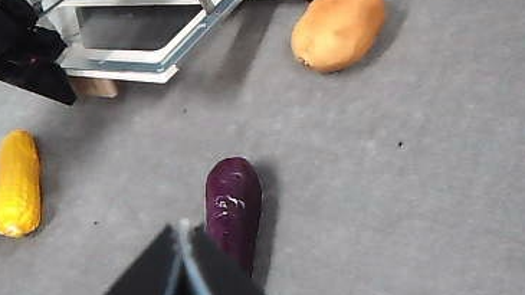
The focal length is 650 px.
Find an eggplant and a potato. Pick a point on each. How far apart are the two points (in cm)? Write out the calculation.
Eggplant: at (232, 182), depth ≈ 50.0 cm
Potato: at (338, 26), depth ≈ 53.6 cm
Difference in the image plane ≈ 15.4 cm
Depth difference = 53.6 - 50.0 = 3.6 cm
Total distance = √(difference in the image plane² + depth difference²) = √(15.4² + 3.6²) = 15.8 cm
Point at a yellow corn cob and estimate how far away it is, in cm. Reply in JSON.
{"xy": [15, 202], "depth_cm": 60.8}
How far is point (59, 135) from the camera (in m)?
0.698
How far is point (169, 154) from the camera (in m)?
0.607
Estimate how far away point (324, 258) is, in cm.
47.4
